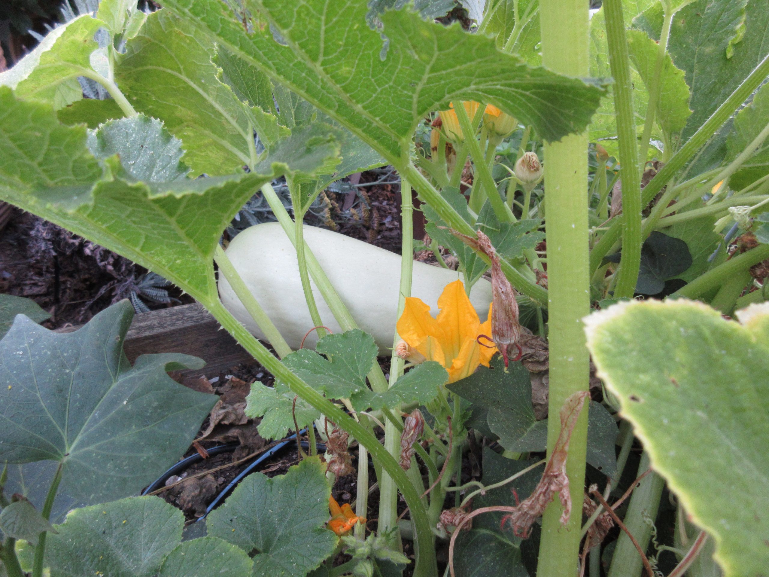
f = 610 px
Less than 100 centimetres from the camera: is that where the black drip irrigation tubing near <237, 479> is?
Yes

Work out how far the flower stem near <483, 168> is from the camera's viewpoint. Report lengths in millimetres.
603 millimetres

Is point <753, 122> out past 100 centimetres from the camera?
No

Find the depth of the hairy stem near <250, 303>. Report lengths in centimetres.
62.3 centimetres

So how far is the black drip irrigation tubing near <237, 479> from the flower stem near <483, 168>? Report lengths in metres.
0.424 metres

